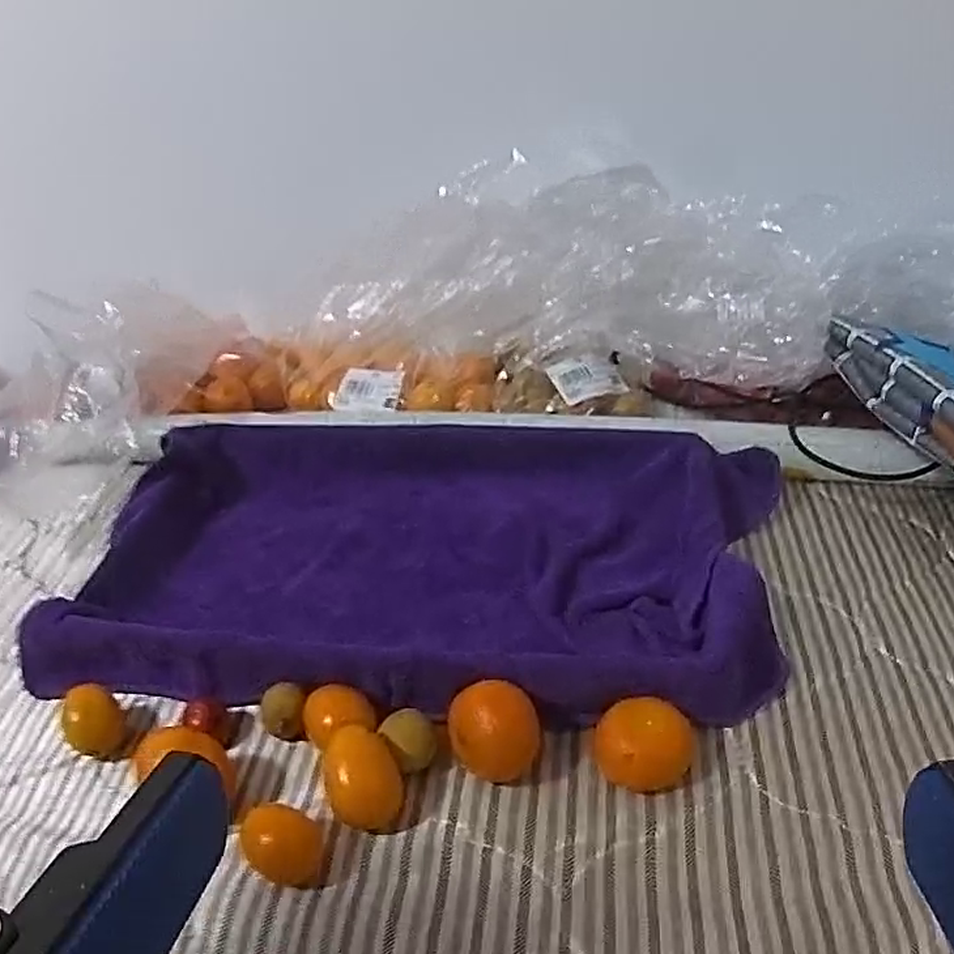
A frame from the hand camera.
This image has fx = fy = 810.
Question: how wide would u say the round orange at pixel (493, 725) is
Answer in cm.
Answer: 3.8

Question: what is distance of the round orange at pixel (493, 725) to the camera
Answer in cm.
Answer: 31.0

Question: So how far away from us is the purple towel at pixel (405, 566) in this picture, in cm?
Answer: 43.6

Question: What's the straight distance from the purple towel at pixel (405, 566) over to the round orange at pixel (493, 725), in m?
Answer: 0.151

